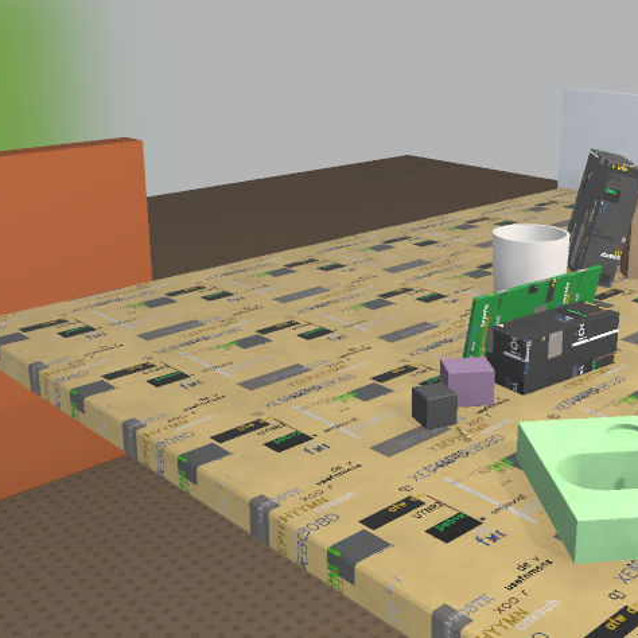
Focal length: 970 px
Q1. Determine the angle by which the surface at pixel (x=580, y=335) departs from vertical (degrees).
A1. 0

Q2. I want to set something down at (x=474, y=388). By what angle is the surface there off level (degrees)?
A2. 90

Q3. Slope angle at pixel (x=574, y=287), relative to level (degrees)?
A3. 79

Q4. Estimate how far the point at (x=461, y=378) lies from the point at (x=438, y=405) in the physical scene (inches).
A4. 1.9

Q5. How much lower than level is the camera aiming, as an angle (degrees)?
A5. 19

